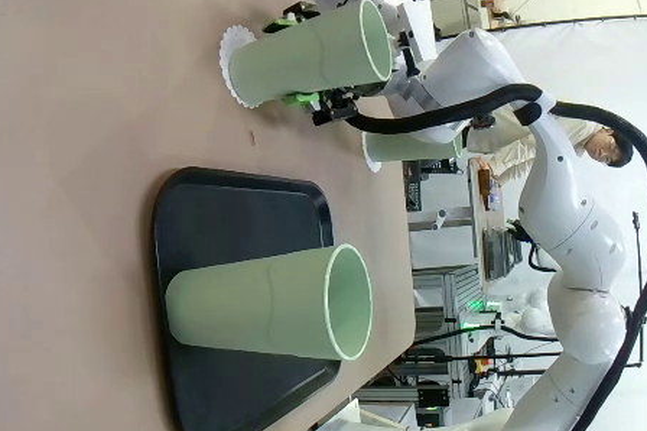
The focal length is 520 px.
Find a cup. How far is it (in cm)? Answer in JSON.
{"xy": [304, 303], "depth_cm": 35.3}
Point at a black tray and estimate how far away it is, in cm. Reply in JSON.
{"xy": [214, 217], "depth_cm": 48.7}
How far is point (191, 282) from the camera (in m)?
0.398
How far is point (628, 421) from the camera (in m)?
3.632
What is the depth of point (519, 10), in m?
3.565
